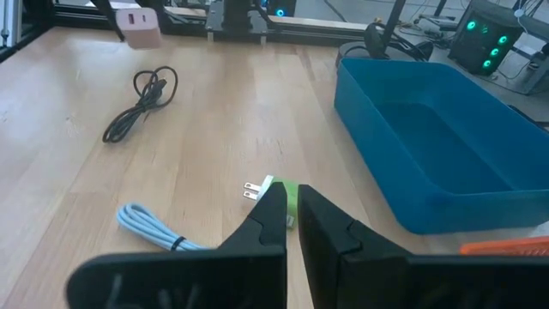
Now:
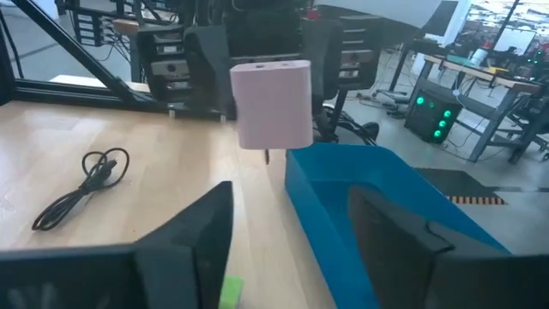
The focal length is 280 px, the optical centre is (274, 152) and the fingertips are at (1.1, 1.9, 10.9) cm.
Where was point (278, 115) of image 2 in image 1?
out of view
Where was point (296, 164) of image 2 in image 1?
[350, 79]
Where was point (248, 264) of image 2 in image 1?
[304, 176]
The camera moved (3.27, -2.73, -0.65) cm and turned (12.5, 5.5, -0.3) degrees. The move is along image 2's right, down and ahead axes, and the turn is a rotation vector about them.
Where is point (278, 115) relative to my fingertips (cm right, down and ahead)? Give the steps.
Match in image 1: out of view, so can't triangulate
Depth by eye ≈ 14.6 cm
Right of the camera = (x - centre x) · depth / focal length = (278 - 274) · 14.6 / 280 = 0.2 cm
Down from the camera = (y - centre y) · depth / focal length = (115 - 152) · 14.6 / 280 = -1.9 cm
From the fingertips = (right, down, depth) - fingertips = (0.2, -1.9, 14.6) - (1.1, 1.9, 10.9) = (-0.9, -3.8, 3.7) cm
If I closed now, would that point be between the fingertips? no
